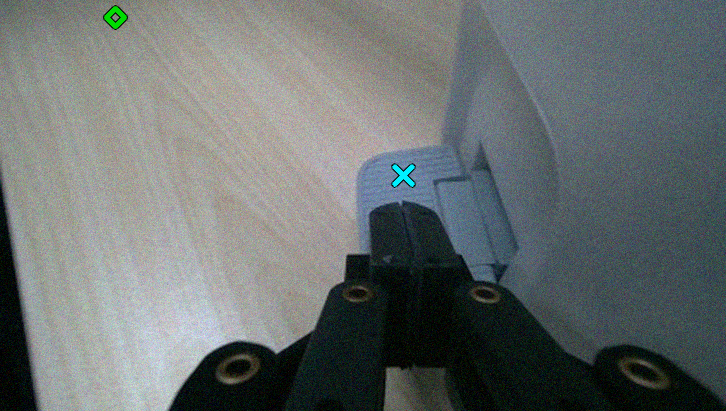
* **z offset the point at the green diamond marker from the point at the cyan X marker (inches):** 4.2
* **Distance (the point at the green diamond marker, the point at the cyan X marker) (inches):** 8.9
